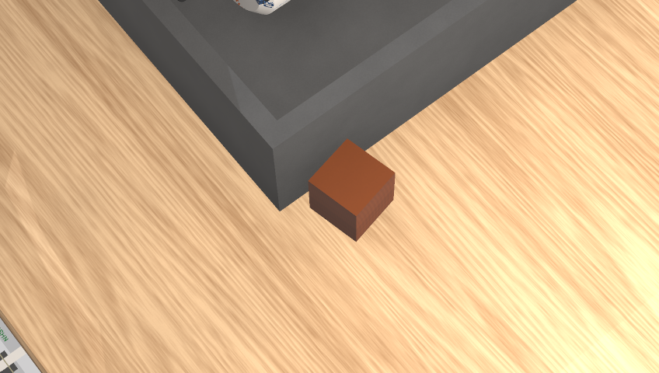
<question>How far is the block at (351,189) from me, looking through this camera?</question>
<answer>The z-distance from the camera to the block at (351,189) is 72.2 centimeters.</answer>
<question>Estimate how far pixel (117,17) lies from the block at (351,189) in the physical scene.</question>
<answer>Going straight from the block at (351,189) to pixel (117,17) covers 19.1 centimeters.</answer>
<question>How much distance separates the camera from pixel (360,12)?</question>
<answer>By my estimate, pixel (360,12) is 80.9 centimeters from the camera.</answer>
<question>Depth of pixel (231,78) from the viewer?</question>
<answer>From where the picture was taken, pixel (231,78) is about 70.6 centimeters away.</answer>
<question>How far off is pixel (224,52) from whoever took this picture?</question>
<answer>Pixel (224,52) is at a depth of 79.8 centimeters.</answer>
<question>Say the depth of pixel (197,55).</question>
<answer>The camera is separated from pixel (197,55) by 71.3 centimeters.</answer>
